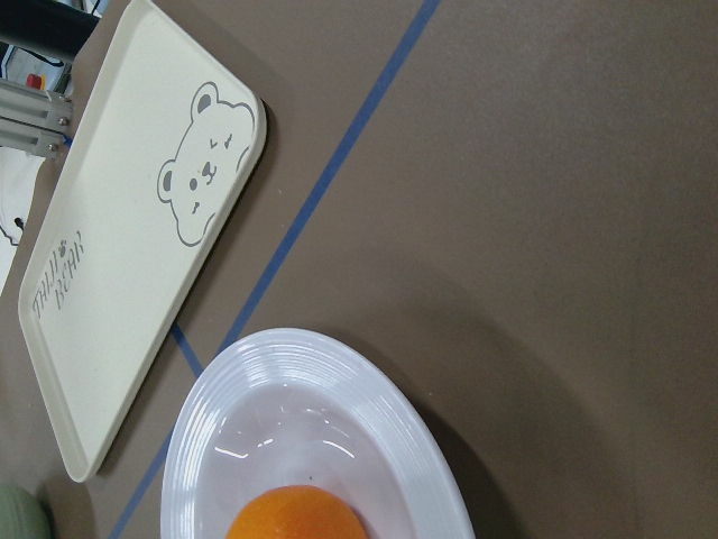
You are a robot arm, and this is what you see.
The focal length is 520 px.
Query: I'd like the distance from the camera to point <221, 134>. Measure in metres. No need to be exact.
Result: Approximately 0.38 m.
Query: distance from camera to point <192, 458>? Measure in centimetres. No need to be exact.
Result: Approximately 31 cm.
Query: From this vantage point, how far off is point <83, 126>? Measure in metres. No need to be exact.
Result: Approximately 0.53 m.
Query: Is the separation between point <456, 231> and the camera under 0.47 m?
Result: Yes.
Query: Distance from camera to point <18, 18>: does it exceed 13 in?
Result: Yes.
